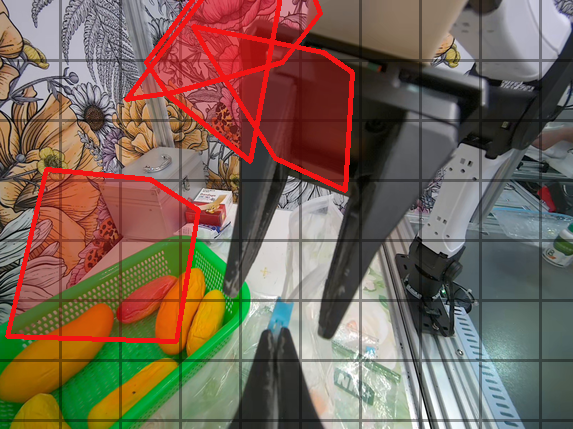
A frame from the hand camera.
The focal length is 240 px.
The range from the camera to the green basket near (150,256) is 50.4 cm.
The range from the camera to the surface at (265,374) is 7.2 cm.
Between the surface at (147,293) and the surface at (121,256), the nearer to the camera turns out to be the surface at (147,293).
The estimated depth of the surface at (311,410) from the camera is 6.2 cm.
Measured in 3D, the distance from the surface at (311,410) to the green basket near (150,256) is 53.3 cm.
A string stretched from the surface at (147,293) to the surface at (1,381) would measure 20.5 cm.
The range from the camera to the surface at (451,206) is 41.7 cm.
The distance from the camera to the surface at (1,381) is 33.8 cm.
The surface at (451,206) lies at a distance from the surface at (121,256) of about 74.4 cm.
